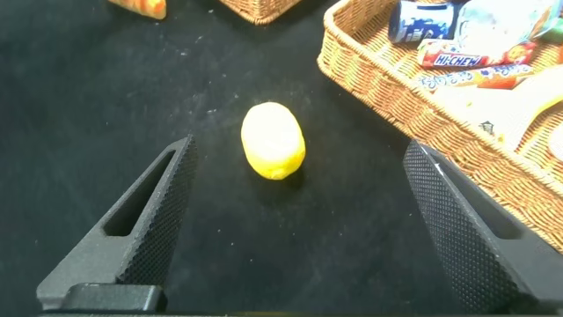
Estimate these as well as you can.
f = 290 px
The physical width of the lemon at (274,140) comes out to 0.059 m.
